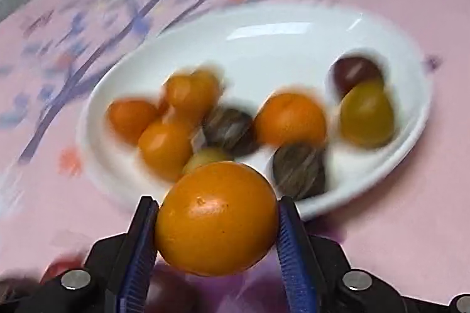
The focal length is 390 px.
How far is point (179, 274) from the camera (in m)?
0.170
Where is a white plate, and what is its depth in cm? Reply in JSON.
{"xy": [266, 49], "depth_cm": 35.4}
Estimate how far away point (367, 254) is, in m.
0.180
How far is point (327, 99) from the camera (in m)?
0.284
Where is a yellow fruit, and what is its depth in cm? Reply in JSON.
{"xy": [217, 221], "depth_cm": 10.4}
